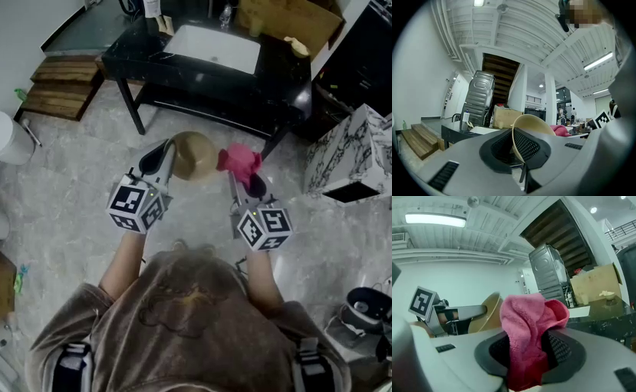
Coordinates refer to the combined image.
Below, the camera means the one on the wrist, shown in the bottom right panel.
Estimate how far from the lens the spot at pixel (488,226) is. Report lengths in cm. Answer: Depth: 149.9cm.
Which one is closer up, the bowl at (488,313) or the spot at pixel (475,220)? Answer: Looks like the bowl at (488,313).
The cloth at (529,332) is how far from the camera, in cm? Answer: Roughly 8.6cm.
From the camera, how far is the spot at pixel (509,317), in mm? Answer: Looks like 91mm.
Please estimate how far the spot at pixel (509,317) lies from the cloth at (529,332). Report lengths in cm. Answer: It comes to 2.8cm.
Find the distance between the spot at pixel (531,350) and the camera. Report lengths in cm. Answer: It's roughly 8.8cm from the lens.
